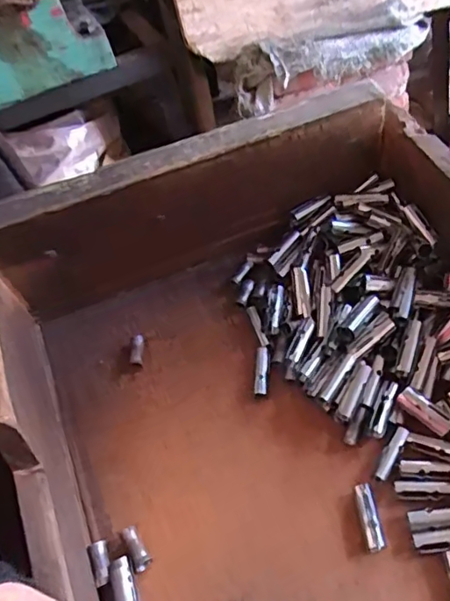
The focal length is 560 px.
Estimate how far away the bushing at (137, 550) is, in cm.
33.0
